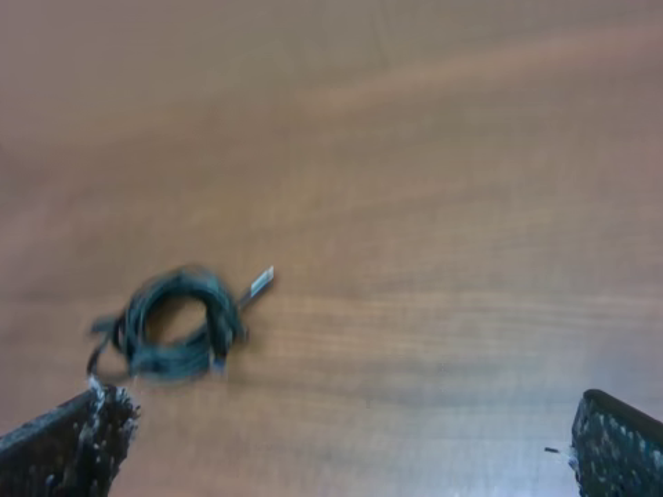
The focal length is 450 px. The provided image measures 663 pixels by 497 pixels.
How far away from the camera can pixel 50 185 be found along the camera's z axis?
2.389 ft

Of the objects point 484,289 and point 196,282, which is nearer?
point 484,289

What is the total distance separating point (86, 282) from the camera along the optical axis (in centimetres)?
52.4

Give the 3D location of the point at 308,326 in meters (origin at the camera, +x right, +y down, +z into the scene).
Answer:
(-0.018, 0.065, 0.376)

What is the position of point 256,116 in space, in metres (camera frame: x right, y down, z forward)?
(-0.106, -0.188, 0.645)

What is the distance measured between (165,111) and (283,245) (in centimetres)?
45.1

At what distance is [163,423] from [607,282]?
1.165 ft

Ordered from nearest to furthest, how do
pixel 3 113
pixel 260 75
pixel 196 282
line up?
pixel 196 282 → pixel 260 75 → pixel 3 113

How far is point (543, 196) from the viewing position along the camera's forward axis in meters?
0.376

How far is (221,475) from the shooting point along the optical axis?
320 mm

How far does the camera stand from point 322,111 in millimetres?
591

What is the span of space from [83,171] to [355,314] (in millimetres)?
564

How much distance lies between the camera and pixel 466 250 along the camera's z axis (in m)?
0.369

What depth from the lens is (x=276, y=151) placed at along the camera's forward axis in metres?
0.566

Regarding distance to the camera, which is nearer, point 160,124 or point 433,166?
point 433,166

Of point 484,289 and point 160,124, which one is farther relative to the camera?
point 160,124

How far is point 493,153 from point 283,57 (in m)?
0.358

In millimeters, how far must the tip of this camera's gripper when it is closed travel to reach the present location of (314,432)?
241

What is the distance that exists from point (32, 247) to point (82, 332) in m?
0.224

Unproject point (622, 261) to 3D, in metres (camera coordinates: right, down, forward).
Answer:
(0.212, 0.010, 0.313)

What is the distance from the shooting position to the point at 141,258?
0.518 m

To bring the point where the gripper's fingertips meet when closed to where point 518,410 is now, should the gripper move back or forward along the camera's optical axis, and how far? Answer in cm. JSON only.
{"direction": "forward", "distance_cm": 18.2}

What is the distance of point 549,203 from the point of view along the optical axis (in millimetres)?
369

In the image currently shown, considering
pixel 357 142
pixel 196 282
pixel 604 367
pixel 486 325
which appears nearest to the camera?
pixel 604 367

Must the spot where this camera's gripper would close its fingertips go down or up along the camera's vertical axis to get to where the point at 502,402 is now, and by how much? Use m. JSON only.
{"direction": "down", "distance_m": 0.065}

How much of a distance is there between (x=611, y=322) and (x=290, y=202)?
322mm

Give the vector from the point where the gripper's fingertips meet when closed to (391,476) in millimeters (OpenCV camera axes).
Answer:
(33, 109, 184)
